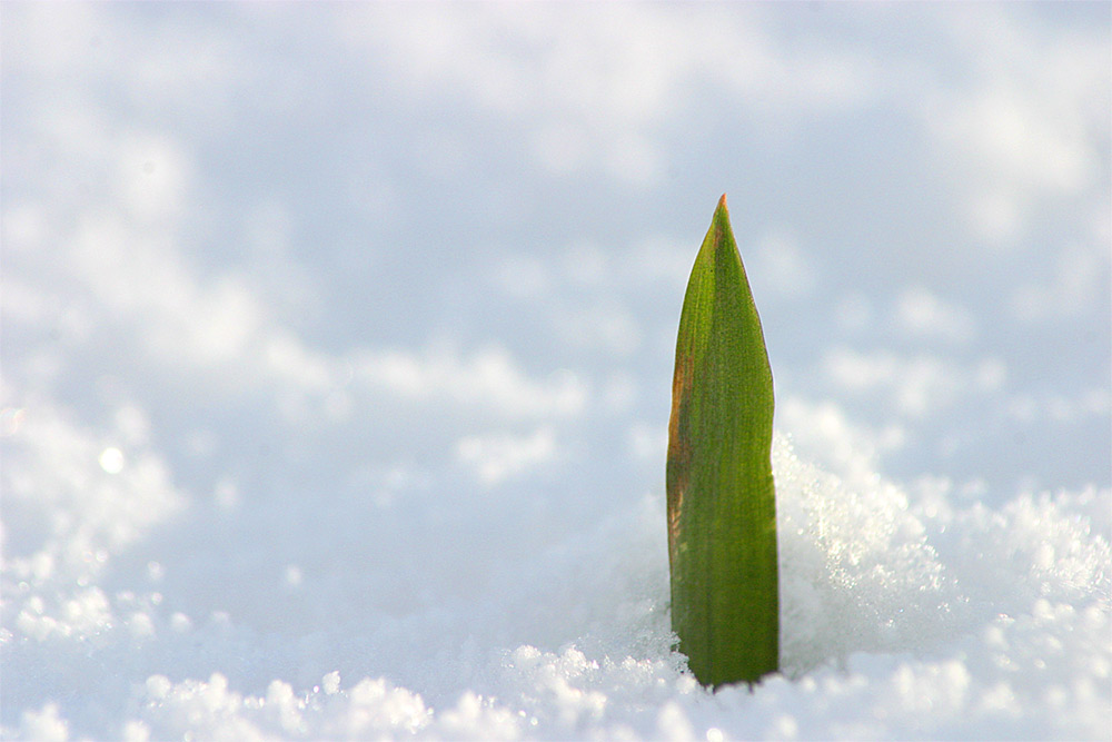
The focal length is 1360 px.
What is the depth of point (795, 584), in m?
0.138
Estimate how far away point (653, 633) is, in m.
0.138
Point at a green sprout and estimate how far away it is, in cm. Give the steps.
Pixel: (724, 475)
Edges: (724, 195), (727, 682)
Size in the image = sqrt((727 - 724)^2 + (682 - 195)^2) = 487 px
Actual size ≈ 4.5 cm
Depth = focal length * actual size / size in the image = 1360 * 4.5 / 487 = 12.6 cm
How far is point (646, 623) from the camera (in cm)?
14.0
